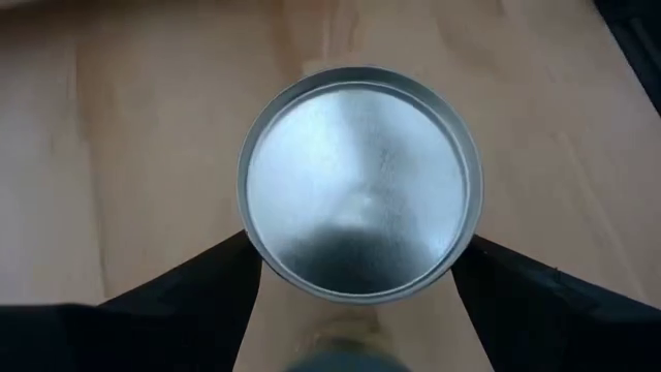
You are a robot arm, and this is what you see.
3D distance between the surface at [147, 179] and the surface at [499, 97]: 221 mm
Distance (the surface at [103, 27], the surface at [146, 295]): 238 mm
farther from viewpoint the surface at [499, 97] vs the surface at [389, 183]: the surface at [499, 97]
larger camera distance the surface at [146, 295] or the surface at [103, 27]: the surface at [103, 27]
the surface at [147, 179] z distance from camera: 197 mm
